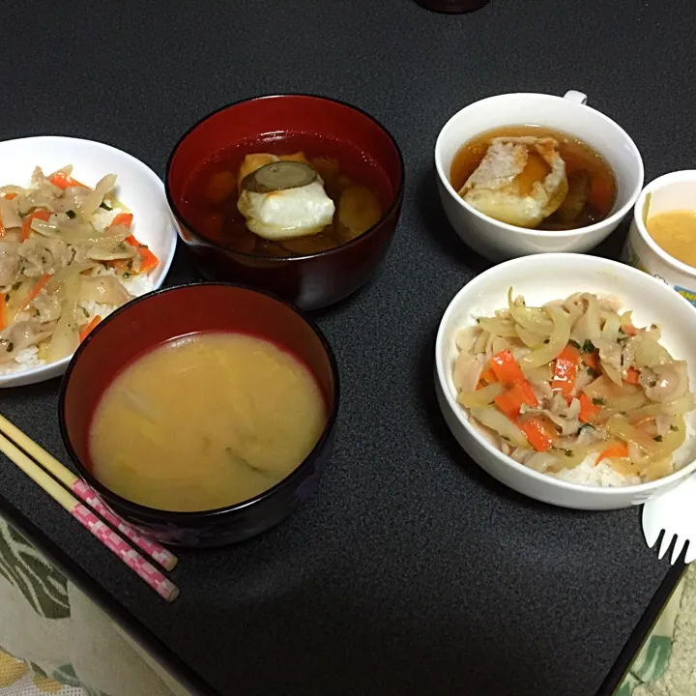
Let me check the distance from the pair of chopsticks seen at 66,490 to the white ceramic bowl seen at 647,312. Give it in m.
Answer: Somewhere around 0.304 m.
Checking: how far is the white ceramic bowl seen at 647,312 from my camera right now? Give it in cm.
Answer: Looks like 51.4 cm.
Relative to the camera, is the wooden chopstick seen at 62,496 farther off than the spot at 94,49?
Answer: No
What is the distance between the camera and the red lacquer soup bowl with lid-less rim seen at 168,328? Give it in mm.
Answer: Somewhere near 490 mm.
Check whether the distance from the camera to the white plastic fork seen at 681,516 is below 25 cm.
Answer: No
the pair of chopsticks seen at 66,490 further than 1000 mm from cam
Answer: No
